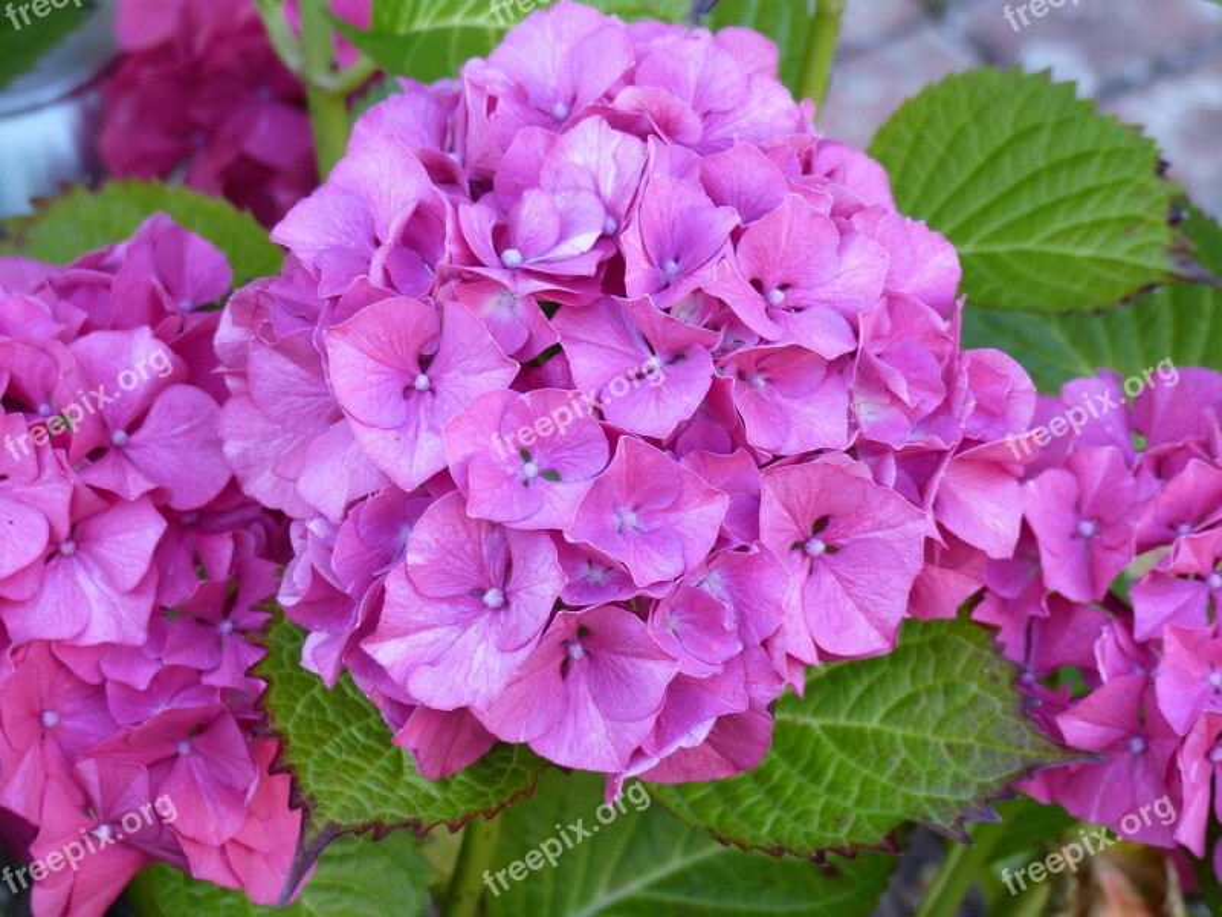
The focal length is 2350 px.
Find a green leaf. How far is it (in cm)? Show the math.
Position in the image: (880, 749)
Opposite edges: (694, 826), (1018, 694)
Size in the image = sqrt((1018 - 694)^2 + (826 - 694)^2) = 350 px
True size ≈ 8.0 cm
Depth = focal length * true size / size in the image = 2350 * 8.0 / 350 = 53.7 cm
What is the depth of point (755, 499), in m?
0.469
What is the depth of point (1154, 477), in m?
0.534
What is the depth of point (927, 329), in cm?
49.2
